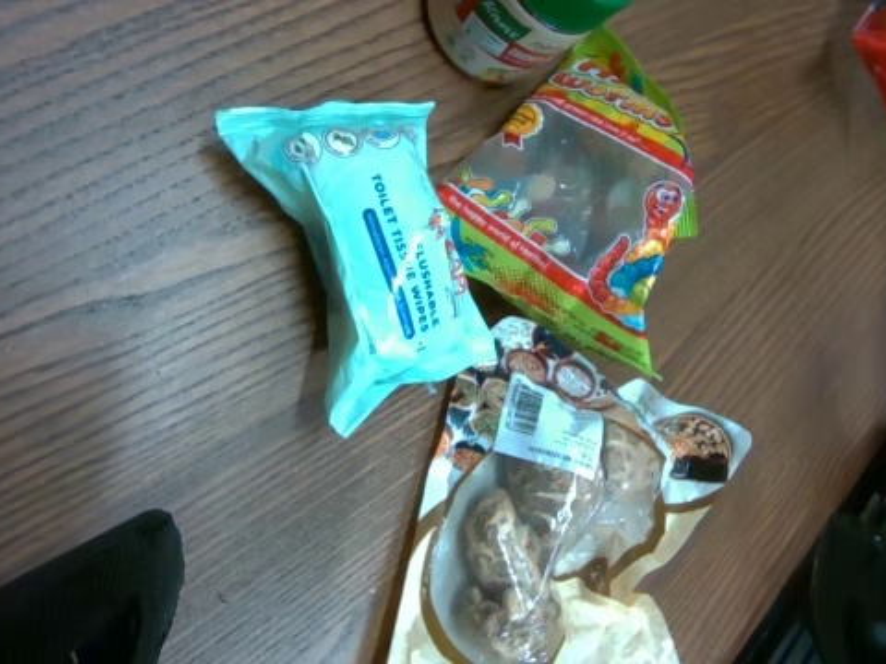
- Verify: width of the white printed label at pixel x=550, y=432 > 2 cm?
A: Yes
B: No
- A
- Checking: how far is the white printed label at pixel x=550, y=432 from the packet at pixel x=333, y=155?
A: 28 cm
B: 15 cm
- B
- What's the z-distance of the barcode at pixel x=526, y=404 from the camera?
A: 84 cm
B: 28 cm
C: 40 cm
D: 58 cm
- B
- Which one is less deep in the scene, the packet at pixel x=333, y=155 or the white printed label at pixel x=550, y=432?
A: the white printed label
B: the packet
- B
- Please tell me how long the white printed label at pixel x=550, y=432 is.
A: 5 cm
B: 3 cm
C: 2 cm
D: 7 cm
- A
